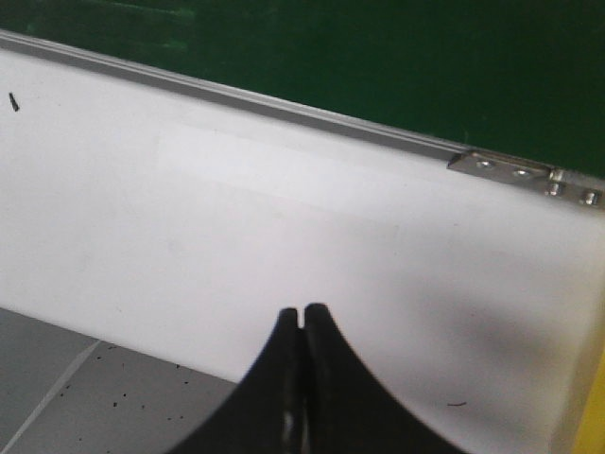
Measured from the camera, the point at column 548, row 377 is 0.26 metres away.
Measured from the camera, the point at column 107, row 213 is 0.30 metres away.
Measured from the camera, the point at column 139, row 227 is 0.29 metres away.
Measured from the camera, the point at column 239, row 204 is 0.28 metres away.
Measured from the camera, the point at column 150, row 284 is 0.29 metres away.
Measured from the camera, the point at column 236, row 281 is 0.28 metres away.
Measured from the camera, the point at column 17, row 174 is 0.30 metres away.
